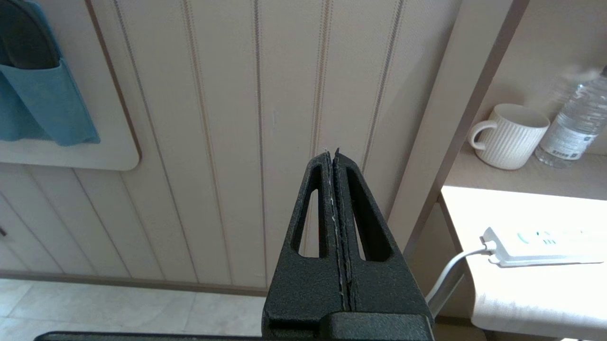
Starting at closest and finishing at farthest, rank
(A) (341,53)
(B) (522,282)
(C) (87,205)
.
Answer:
1. (B) (522,282)
2. (A) (341,53)
3. (C) (87,205)

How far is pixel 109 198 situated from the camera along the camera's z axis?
76.2 cm

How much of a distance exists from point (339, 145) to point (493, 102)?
305 mm

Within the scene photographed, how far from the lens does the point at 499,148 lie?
21.51 inches

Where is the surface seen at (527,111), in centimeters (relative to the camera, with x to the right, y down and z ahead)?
(40.6, -11.4, 55.6)

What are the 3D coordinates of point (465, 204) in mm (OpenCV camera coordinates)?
(257, 48, 489)

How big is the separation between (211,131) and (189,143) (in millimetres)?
59

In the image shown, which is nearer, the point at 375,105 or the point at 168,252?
the point at 375,105

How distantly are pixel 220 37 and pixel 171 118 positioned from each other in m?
0.199

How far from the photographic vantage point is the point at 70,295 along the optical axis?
0.954m

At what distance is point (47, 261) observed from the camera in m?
0.931

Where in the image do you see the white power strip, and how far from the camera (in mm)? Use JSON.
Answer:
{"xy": [545, 241], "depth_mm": 428}

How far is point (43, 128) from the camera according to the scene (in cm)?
62.8

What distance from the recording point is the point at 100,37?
1.714ft

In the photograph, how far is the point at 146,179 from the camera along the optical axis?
71.9cm

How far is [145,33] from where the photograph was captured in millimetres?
522

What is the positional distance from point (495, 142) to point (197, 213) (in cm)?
67.4
